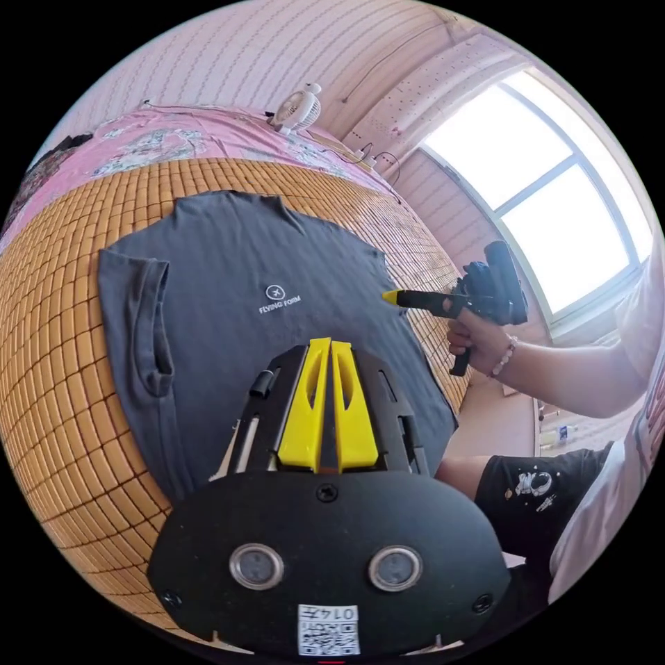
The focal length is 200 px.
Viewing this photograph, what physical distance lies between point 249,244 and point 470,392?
2.42 meters

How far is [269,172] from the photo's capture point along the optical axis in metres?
0.44

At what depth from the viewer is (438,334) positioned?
20.82 inches

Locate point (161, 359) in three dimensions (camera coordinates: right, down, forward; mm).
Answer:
(-192, 28, 169)

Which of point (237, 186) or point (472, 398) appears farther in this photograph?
point (472, 398)

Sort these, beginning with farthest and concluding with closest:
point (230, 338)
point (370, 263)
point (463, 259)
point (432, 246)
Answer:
1. point (463, 259)
2. point (432, 246)
3. point (370, 263)
4. point (230, 338)

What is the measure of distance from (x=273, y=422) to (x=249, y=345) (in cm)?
19.0

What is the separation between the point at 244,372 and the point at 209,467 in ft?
0.38

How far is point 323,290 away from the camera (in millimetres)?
350

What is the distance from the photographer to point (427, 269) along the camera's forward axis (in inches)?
27.92

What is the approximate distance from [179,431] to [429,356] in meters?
0.50

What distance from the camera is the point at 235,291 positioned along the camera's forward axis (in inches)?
10.21

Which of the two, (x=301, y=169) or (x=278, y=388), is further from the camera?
(x=301, y=169)

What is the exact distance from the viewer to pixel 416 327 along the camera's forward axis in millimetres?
469

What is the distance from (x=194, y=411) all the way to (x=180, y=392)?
0.088 feet

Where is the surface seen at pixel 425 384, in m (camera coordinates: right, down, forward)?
(0.204, 0.113, 0.393)

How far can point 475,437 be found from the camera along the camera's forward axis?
1.24 metres

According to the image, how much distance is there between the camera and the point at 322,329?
1.017ft

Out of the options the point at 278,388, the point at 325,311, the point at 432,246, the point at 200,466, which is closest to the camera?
the point at 278,388

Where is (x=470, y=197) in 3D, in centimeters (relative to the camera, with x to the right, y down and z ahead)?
(117.7, -117.3, 120.3)

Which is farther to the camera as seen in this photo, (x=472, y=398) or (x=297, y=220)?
(x=472, y=398)

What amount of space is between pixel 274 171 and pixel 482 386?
2.49 metres

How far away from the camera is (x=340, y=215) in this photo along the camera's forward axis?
0.52 m
